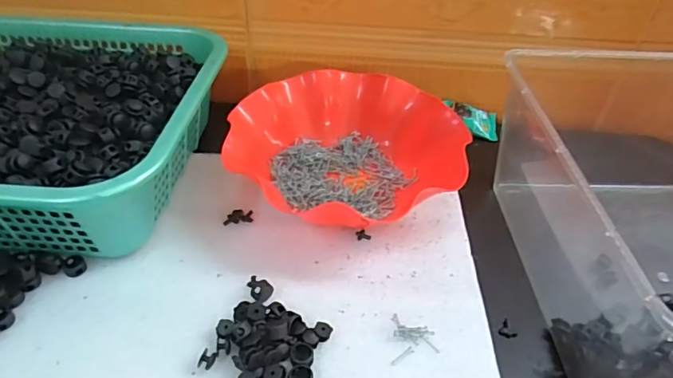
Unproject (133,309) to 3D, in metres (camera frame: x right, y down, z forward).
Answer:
(-0.161, 0.095, 0.388)

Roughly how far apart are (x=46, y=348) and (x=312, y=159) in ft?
0.944

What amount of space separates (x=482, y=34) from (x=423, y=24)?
7.1 centimetres

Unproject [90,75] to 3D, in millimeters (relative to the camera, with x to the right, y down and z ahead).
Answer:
(-249, -115, 494)

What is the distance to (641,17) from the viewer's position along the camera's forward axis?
1.799 feet

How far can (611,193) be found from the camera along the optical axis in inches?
20.80

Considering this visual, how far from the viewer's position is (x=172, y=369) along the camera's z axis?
0.351 metres

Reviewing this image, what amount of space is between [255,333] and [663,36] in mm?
557

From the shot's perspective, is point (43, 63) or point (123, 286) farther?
point (43, 63)

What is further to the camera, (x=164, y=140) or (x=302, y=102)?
(x=302, y=102)

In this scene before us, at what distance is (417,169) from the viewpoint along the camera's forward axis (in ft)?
1.672

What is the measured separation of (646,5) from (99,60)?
60.6 centimetres

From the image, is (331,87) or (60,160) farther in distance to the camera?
(331,87)

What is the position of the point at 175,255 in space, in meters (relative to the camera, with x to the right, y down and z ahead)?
(-0.142, 0.059, 0.430)

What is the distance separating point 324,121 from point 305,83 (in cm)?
4.8

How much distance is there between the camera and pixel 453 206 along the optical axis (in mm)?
491

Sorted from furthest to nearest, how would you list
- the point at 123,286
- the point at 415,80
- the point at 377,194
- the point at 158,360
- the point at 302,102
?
the point at 415,80, the point at 302,102, the point at 377,194, the point at 123,286, the point at 158,360

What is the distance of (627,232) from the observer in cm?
48.2

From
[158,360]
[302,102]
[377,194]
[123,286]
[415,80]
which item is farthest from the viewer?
[415,80]

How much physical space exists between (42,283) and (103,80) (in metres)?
0.207

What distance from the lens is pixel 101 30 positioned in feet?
1.863

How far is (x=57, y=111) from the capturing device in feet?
1.502

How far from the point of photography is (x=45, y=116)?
0.448 metres
